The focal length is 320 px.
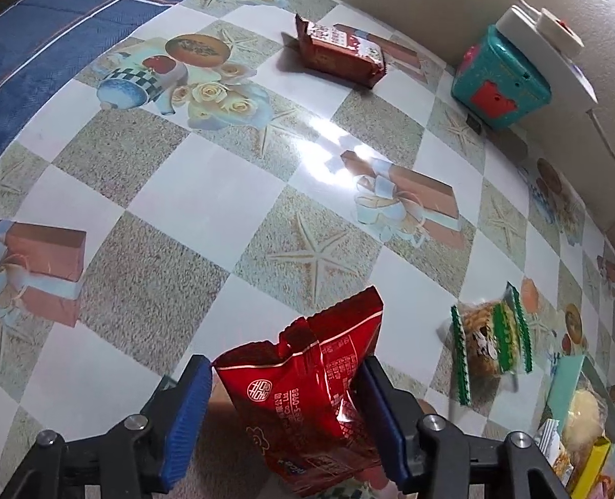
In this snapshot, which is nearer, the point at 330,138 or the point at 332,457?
the point at 332,457

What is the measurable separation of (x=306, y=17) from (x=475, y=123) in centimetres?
19.1

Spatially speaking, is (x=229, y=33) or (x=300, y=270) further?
(x=229, y=33)

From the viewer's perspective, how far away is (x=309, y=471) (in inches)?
3.77

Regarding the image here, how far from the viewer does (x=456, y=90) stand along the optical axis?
26.3 cm

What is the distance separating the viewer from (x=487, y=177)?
0.24 metres

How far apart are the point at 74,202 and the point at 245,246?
0.10 metres

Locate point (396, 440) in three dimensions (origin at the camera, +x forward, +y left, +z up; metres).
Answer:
(0.067, -0.024, -0.047)

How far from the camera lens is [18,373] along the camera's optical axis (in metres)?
0.10

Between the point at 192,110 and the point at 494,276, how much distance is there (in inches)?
9.35

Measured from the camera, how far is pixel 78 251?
0.420ft

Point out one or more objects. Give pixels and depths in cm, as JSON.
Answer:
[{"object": "dark red packet", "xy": [342, 54], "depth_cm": 19.9}, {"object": "patterned tablecloth", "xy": [181, 177], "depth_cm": 15.7}, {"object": "teal toy box", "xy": [501, 85], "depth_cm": 22.1}, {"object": "shiny red snack packet", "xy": [314, 402], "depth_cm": 9.0}]

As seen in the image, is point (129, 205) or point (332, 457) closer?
point (332, 457)

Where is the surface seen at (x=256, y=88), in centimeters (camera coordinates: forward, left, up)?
(19.2, 3.2, 11.0)

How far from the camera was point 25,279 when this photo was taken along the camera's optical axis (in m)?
0.11

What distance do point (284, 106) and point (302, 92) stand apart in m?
0.02

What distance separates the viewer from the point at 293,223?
168 millimetres

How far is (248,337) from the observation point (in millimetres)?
142
